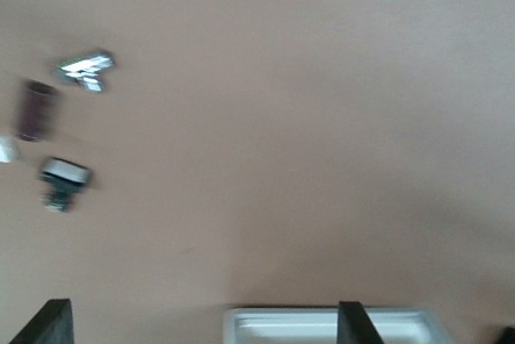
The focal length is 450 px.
To reach the dark brown block at pixel <35, 109>, which vertical direction in the picture must the small black switch travel?
Answer: Up.
Does the dark brown block at pixel <35, 109> measure under 0.71 inches across? Reply YES or NO.
Answer: NO.
Toward which side of the image, left or right, must the small black switch move to be horizontally centred?
Answer: Right.
